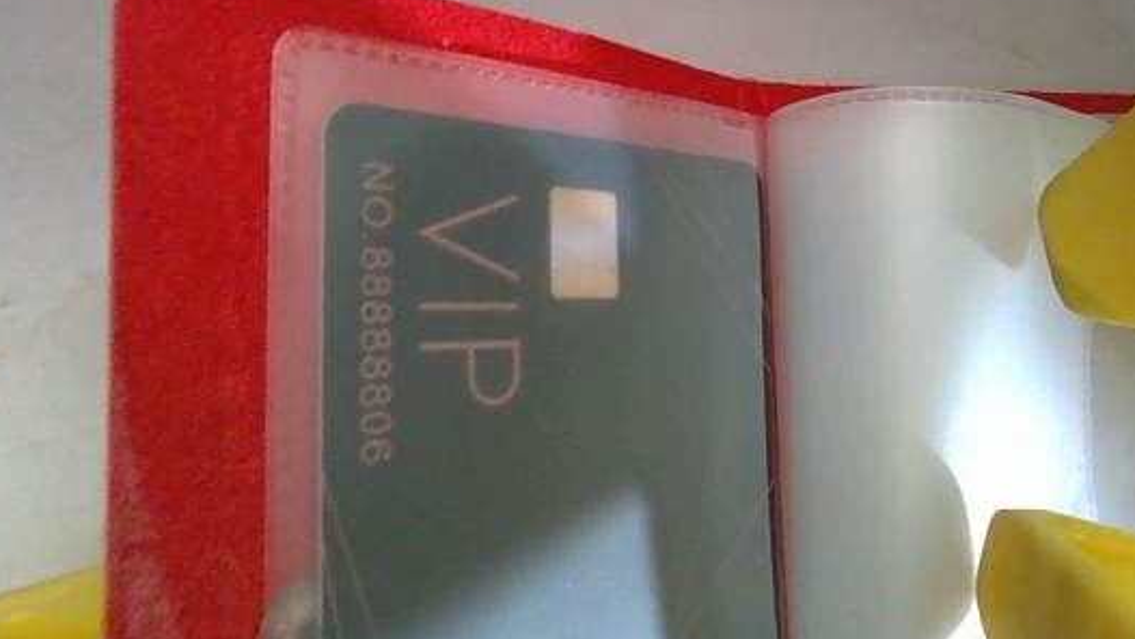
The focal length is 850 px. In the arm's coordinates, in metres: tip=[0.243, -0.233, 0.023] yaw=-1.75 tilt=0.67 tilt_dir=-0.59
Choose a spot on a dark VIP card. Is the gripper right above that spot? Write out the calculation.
Dark VIP card: at (570, 439)
Going straight down, the gripper lands at: (647, 556)
Offset right in the picture: about -0.012 m
Offset up in the picture: about 0.014 m
Picture right, in the arm's axes = (cos(yaw), sin(yaw)) = (cos(-1.75), sin(-1.75)) = (-0.178, -0.984)
Picture up, in the arm's axes = (-sin(yaw), cos(yaw)) = (0.984, -0.178)
Move = offset right * picture right + offset up * picture up = -0.012 * (-0.178, -0.984) + 0.014 * (0.984, -0.178) = (0.016, 0.009) m
Goal = tip + move = (0.243, -0.233) + (0.016, 0.009) = (0.259, -0.224) m
Length of the move = sqrt(0.016^2 + 0.009^2) = 0.018 m
Lined up (within 0.02 m)? 0.018 < 0.02, so yes
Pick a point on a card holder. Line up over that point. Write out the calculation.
Card holder: at (190, 156)
Going straight down, the gripper lands at: (647, 556)
Offset right in the picture: about -0.043 m
Offset up in the picture: about 0.036 m
Picture right, in the arm's axes = (cos(yaw), sin(yaw)) = (cos(-1.75), sin(-1.75)) = (-0.178, -0.984)
Picture up, in the arm's axes = (-sin(yaw), cos(yaw)) = (0.984, -0.178)
Move = offset right * picture right + offset up * picture up = -0.043 * (-0.178, -0.984) + 0.036 * (0.984, -0.178) = (0.043, 0.036) m
Goal = tip + move = (0.243, -0.233) + (0.043, 0.036) = (0.286, -0.197) m
Length of the move = sqrt(0.043^2 + 0.036^2) = 0.056 m
Lined up to begin with (within 0.02 m)? 0.056 >= 0.02, so no
